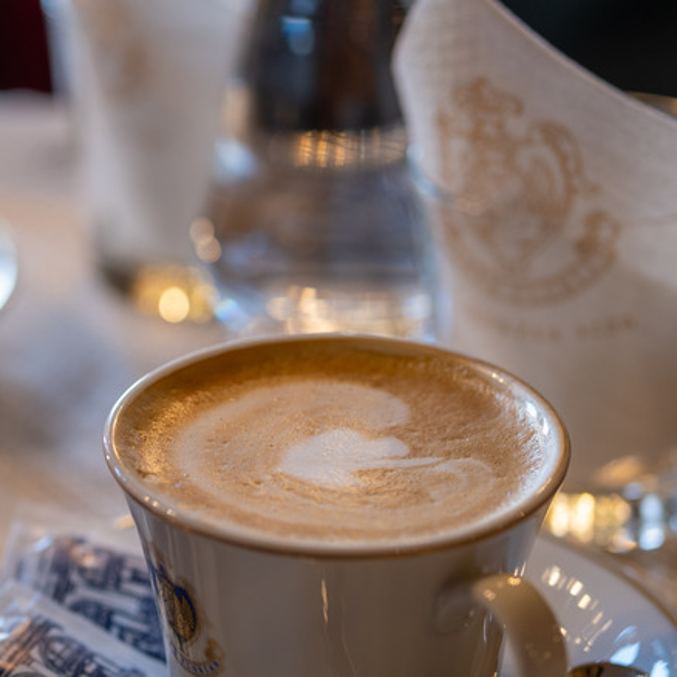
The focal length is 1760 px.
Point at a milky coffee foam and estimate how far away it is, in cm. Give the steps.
Location: (334, 442)
Opposite edges: (115, 433), (557, 452)
Apparent span = √((557 - 115)² + (452 - 433)²) = 442 px
True span ≈ 7.6 cm
Depth = focal length × true span / apparent span = 1760 × 7.6 / 442 = 30.3 cm
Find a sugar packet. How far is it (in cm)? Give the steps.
Location: (88, 578)
Opposite edges: (13, 527), (161, 631)
Apparent span = √((161 - 13)² + (631 - 527)²) = 181 px
True span ≈ 3.5 cm
Depth = focal length × true span / apparent span = 1760 × 3.5 / 181 = 34.0 cm
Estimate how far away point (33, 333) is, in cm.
46.5
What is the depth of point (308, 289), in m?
0.46
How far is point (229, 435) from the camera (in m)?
0.31
